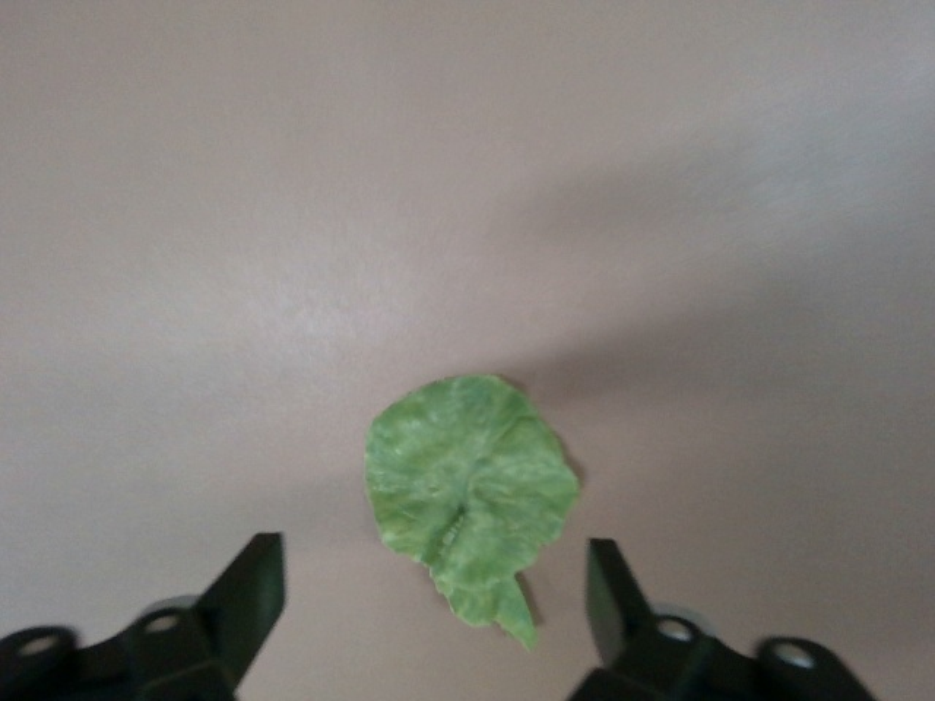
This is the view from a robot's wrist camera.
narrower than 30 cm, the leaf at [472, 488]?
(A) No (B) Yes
(B)
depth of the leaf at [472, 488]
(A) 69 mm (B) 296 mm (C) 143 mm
(B)
